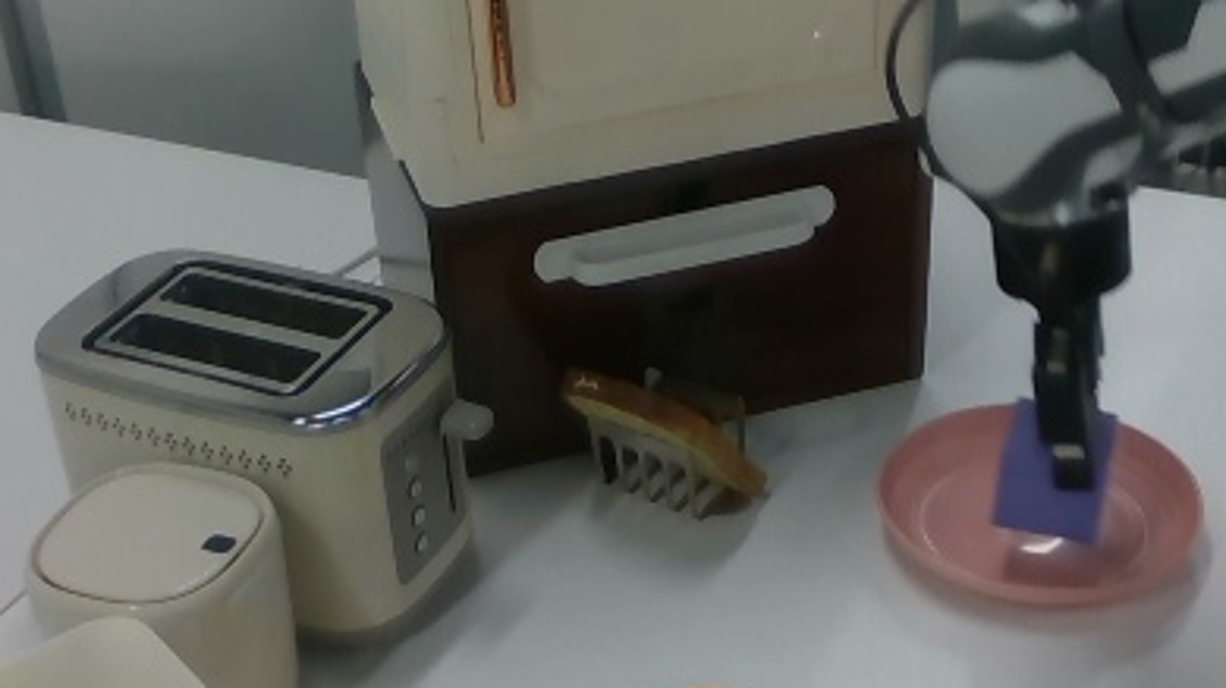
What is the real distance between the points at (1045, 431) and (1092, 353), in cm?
5.4
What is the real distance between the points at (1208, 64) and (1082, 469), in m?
0.366
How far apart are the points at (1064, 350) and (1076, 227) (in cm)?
6.9
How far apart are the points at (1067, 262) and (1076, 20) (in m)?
0.235
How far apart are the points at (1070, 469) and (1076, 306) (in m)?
0.105
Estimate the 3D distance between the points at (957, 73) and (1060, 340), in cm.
23.1
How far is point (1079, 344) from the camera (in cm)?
107.4
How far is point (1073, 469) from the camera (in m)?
1.111
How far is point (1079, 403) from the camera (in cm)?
106.2
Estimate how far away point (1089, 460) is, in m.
1.113
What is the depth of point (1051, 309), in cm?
107.1
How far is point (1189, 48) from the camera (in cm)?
80.2
